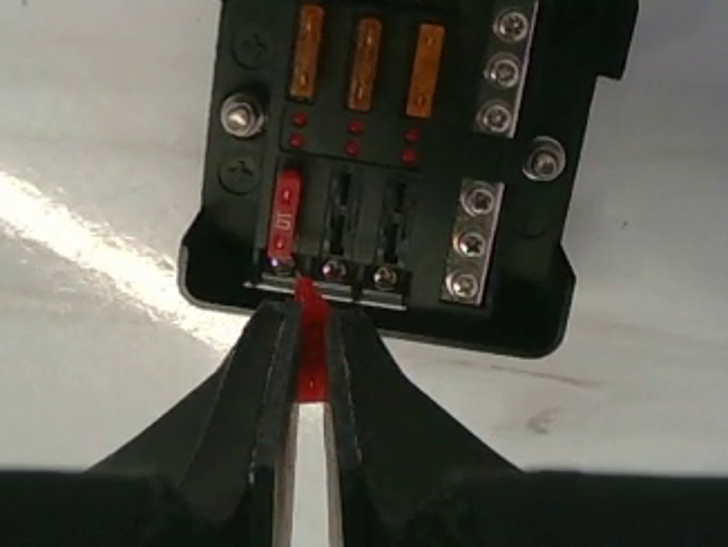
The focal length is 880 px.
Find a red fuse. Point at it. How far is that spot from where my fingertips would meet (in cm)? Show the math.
Where the fingertips would meet: at (294, 324), depth ≈ 14.9 cm
Red fuse: at (289, 179), depth ≈ 19.0 cm
Forward = object depth - fingertip depth = 19.0 - 14.9 = 4.1 cm
Right of the fingertips ≈ -0.3 cm
Down from the fingertips ≈ -2.6 cm
Straight-line distance = sqrt(forward^2 + right^2 + down^2) = sqrt(4.1^2 + (-0.3)^2 + (-2.6)^2) = 4.9 cm
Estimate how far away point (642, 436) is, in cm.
23.8
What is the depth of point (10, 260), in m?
0.234
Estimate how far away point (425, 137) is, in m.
0.189
